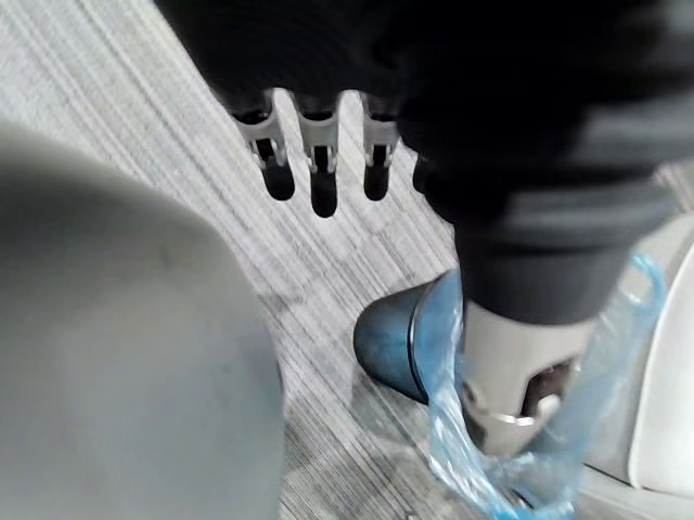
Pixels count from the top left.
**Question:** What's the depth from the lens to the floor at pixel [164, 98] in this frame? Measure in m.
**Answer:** 0.547 meters

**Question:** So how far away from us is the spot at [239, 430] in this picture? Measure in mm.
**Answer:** 212 millimeters

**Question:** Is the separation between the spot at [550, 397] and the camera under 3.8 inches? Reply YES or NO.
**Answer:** YES

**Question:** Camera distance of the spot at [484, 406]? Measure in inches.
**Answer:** 3.0 inches

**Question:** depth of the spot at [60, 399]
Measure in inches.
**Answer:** 4.4 inches

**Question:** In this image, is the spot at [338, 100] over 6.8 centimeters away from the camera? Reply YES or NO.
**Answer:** YES

